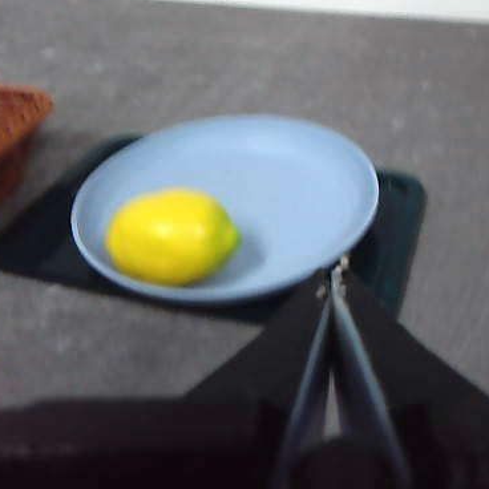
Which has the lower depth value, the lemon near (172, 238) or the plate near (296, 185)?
the lemon

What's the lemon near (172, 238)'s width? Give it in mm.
74 mm

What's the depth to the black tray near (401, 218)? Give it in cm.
41.4 cm

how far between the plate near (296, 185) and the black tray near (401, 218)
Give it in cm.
8.1 cm

